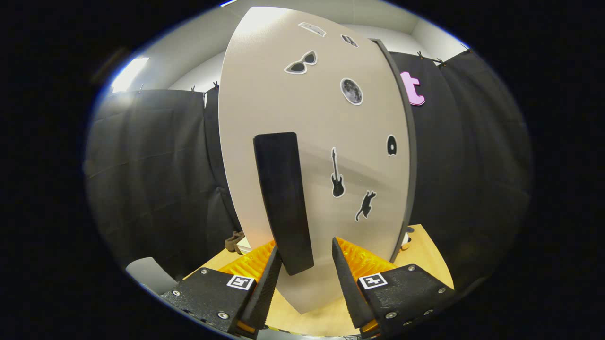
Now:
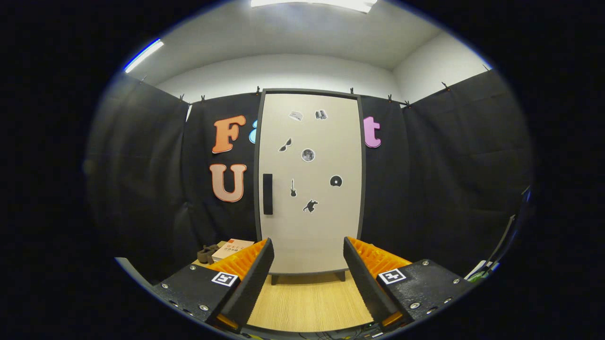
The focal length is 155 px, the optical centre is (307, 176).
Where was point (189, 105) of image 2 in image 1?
[204, 93]
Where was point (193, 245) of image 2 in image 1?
[227, 232]
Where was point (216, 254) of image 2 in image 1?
[241, 243]
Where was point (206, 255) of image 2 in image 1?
[233, 243]
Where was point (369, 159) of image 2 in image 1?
[416, 119]
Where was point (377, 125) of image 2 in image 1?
[416, 81]
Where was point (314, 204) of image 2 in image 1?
[340, 183]
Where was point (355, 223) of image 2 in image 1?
[402, 210]
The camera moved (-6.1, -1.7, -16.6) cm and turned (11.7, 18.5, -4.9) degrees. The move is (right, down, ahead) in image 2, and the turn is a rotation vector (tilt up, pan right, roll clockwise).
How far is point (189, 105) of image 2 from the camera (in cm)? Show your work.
Match in image 1: (204, 93)
Lens distortion: too large to triangulate
Estimated depth ≈ 94.6 cm
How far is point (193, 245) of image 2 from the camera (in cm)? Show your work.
Match in image 1: (227, 232)
Lens distortion: too large to triangulate
Estimated depth ≈ 84.6 cm
